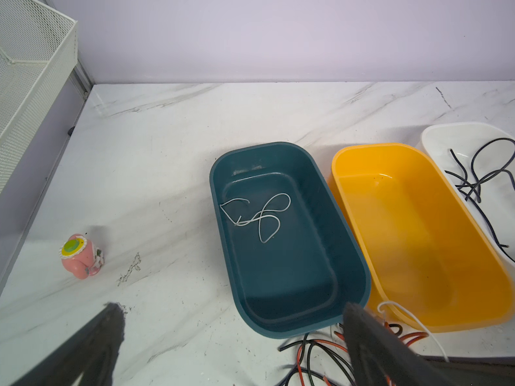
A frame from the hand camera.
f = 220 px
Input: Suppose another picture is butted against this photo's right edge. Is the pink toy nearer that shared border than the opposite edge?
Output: No
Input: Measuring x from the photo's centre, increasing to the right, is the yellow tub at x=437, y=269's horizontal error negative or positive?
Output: Positive
